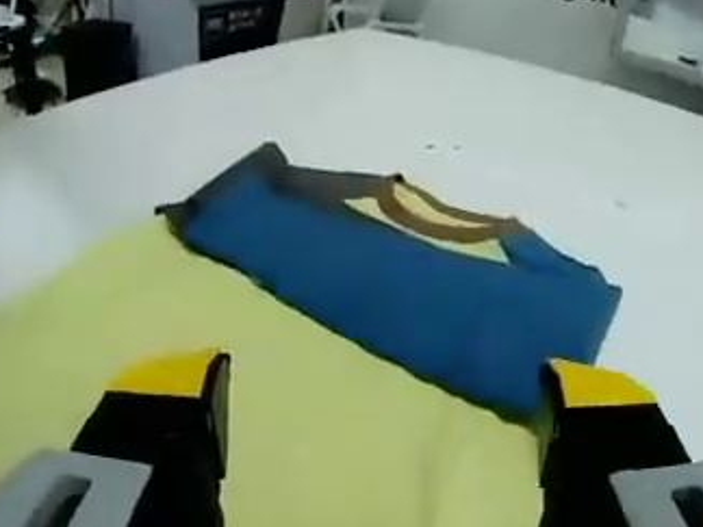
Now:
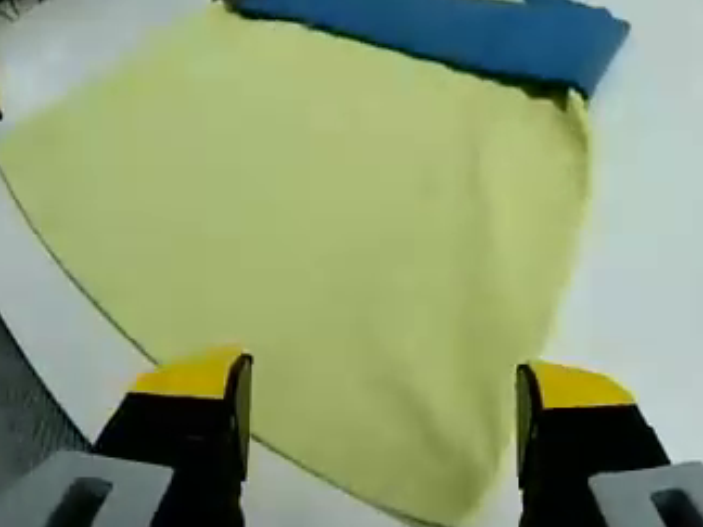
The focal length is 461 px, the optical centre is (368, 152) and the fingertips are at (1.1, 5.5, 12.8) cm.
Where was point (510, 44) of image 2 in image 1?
[484, 342]
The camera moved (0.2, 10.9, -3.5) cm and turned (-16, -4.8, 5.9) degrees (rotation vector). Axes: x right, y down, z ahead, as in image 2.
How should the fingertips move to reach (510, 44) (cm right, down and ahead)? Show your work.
Same point in image 1: (484, 342)
Lens distortion: too large to triangulate
Depth by eye ≈ 30.9 cm
Right of the camera ≈ 10.0 cm
Down from the camera ≈ -7.7 cm
Offset = (right, down, depth) − fingertips = (10.0, -7.7, 30.9) − (1.1, 5.5, 12.8) = (8.9, -13.2, 18.1) cm
Would closing now pinch that exact spot? no
